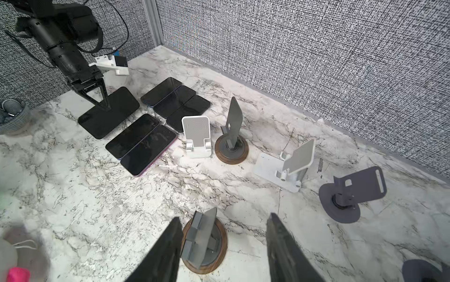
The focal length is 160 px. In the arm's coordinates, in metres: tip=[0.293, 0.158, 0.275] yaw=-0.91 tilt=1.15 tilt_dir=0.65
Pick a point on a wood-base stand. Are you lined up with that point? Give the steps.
Wood-base stand: pixel (204, 244)
Going straight down, the gripper lands at: (212, 257)
Error right in the picture ≈ -0.012 m
Error up in the picture ≈ 0.006 m
Picture right, in the arm's axes = (cos(yaw), sin(yaw)) = (cos(-0.91), sin(-0.91)) = (0.614, -0.790)
Picture up, in the arm's axes = (-sin(yaw), cos(yaw)) = (0.790, 0.614)
Move = error right × picture right + error up × picture up = -0.012 × (0.614, -0.790) + 0.006 × (0.790, 0.614) = (-0.003, 0.013) m
New position = tip + move = (0.293, 0.158) + (-0.003, 0.013) = (0.290, 0.171) m
Length of the move = √((-0.003)² + 0.013²) = 0.013 m
Lined up (within 0.02 m)? 0.013 < 0.02, so yes
